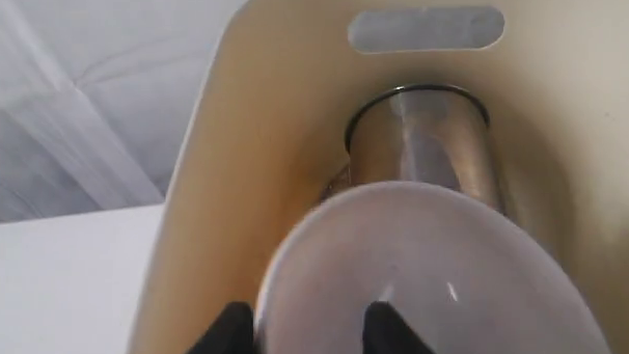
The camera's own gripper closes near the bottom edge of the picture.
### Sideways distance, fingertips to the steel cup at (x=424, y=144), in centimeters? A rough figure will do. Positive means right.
+6

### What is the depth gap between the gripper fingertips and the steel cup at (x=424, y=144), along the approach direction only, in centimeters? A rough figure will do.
16

